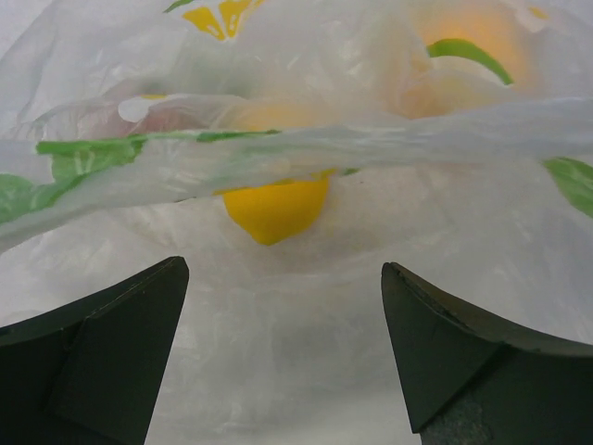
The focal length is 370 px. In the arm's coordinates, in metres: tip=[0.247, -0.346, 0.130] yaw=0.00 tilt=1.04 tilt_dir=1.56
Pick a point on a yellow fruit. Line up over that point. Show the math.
Yellow fruit: at (274, 208)
Where the gripper would land: (288, 274)
Gap right in the image ≈ -0.009 m
Gap up in the image ≈ 0.040 m
Image right, in the arm's axes = (cos(yaw), sin(yaw)) = (cos(0.00), sin(0.00)) = (1.000, 0.000)
Image up, in the arm's axes = (-sin(yaw), cos(yaw)) = (0.000, 1.000)
Move = gap right × image right + gap up × image up = -0.009 × (1.000, 0.000) + 0.040 × (0.000, 1.000) = (-0.009, 0.040) m
New position = tip + move = (0.247, -0.346) + (-0.009, 0.040) = (0.238, -0.306) m
Distance to move = √((-0.009)² + 0.040²) = 0.041 m
Lined up before the move (within 0.02 m)? 0.041 ≥ 0.02, so no
